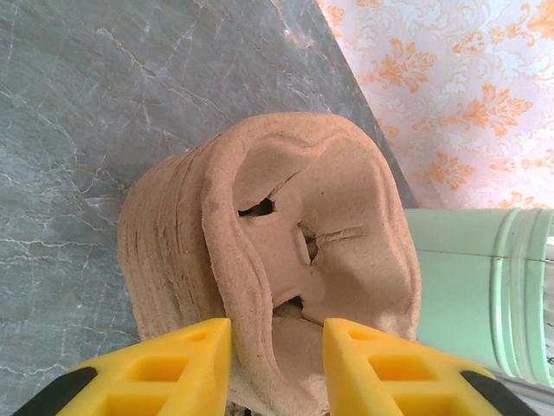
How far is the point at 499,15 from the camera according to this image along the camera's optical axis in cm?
26.2

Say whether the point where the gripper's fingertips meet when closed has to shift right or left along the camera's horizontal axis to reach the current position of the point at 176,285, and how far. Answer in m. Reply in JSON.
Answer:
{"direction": "left", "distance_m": 0.032}

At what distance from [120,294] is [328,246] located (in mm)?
112

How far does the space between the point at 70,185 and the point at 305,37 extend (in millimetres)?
218

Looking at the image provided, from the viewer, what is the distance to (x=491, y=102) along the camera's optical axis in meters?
0.317

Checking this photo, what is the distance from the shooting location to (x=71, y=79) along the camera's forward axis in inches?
6.45

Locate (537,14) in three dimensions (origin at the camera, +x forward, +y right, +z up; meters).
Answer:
(0.252, 0.197, 0.145)

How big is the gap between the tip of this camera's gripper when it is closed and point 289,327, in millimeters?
44

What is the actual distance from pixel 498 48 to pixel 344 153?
24.4cm

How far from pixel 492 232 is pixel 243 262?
168 millimetres

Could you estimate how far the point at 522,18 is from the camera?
0.846ft

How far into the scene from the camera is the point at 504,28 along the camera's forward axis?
26.8 cm

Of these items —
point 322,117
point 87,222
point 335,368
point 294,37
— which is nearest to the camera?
point 335,368

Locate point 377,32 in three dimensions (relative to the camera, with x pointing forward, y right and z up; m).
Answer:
(0.315, 0.098, 0.164)

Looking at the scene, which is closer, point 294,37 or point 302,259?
point 302,259

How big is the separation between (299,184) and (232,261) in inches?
2.36

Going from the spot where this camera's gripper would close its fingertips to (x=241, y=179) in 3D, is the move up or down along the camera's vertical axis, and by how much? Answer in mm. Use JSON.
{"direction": "up", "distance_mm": 45}

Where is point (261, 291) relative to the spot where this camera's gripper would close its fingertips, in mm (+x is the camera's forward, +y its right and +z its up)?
(4, -4, 11)

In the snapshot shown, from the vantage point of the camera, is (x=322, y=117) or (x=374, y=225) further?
(x=374, y=225)

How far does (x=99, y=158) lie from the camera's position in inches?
6.78

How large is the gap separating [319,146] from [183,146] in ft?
0.366

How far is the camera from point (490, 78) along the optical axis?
30.1 cm

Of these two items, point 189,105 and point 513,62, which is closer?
point 189,105

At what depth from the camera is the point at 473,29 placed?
277 millimetres

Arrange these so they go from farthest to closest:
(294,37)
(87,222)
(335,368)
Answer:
(294,37)
(87,222)
(335,368)

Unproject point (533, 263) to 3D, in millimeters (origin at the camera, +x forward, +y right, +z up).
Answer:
(172, 133, -28)

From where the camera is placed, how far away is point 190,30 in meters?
0.209
